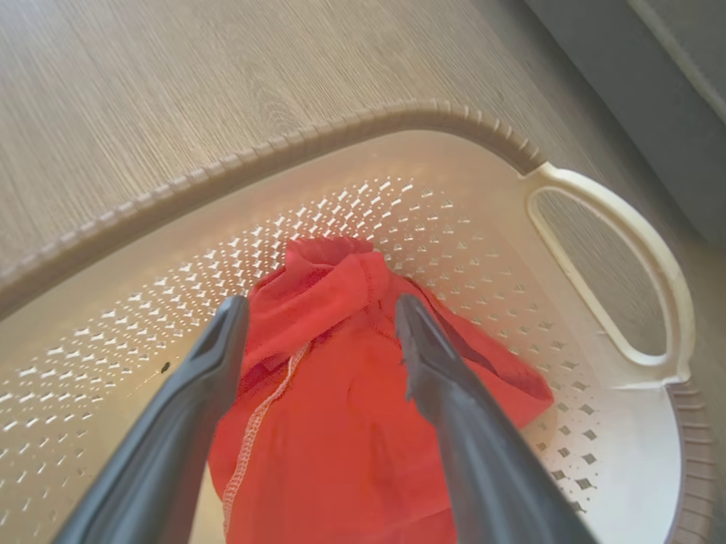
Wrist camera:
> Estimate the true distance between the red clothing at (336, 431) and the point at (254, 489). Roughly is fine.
5 cm
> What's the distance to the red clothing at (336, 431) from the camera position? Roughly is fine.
19 cm
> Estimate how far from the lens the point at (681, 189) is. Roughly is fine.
36 cm
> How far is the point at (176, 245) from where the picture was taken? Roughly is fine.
14 cm
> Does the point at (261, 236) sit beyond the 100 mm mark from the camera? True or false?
true
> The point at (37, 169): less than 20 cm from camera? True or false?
false
